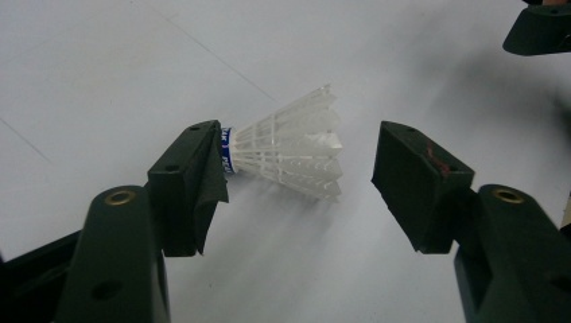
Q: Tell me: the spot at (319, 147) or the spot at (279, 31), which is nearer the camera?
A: the spot at (319, 147)
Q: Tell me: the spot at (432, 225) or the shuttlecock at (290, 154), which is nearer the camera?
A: the spot at (432, 225)
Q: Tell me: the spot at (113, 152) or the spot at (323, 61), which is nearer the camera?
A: the spot at (113, 152)
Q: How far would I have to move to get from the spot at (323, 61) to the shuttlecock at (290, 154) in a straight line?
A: 4.5 inches
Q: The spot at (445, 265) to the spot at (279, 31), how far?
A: 7.9 inches
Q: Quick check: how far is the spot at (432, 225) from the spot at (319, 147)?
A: 2.6 inches
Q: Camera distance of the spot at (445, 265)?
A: 7.0 inches
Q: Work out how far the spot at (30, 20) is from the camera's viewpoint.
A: 7.6 inches
